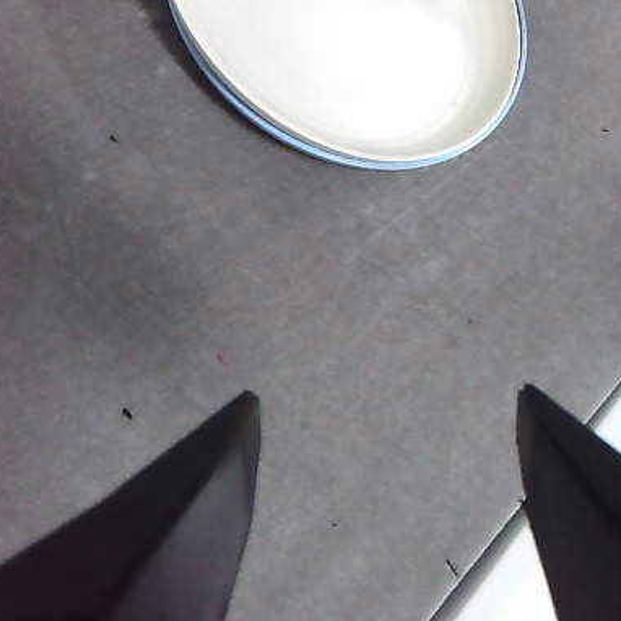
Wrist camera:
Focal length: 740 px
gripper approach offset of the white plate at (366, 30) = 315 millimetres.
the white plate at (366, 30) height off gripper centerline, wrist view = 34 millimetres up.
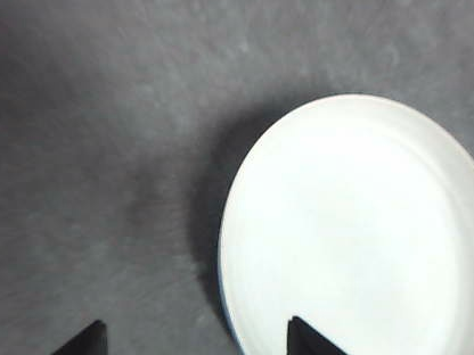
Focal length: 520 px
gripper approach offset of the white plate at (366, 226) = 201 millimetres.
